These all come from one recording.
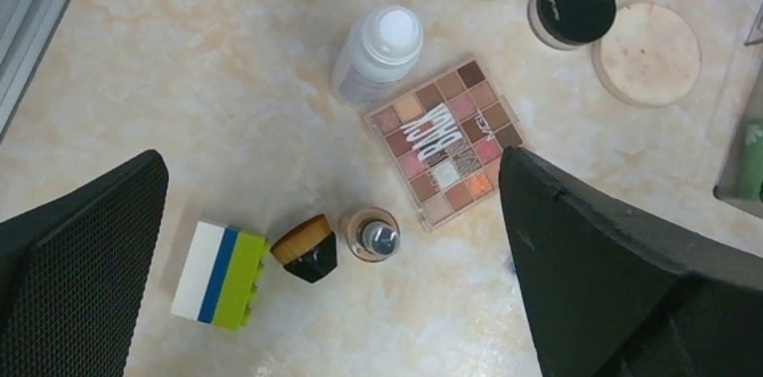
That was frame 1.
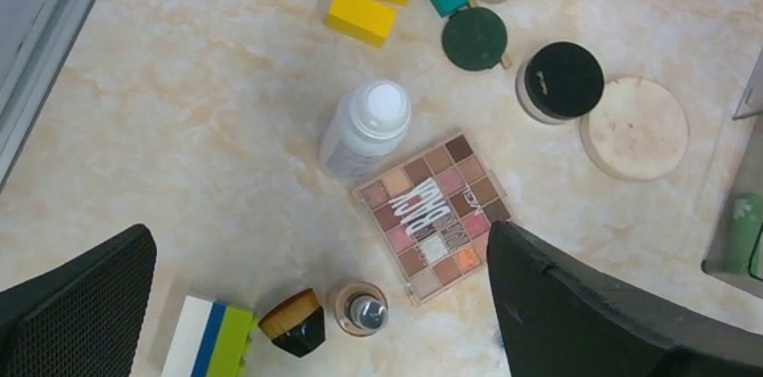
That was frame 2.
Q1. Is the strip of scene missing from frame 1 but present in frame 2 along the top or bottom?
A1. top

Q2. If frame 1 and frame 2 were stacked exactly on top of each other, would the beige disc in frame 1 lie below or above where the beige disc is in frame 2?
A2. above

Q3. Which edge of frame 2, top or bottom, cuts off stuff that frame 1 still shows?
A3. bottom

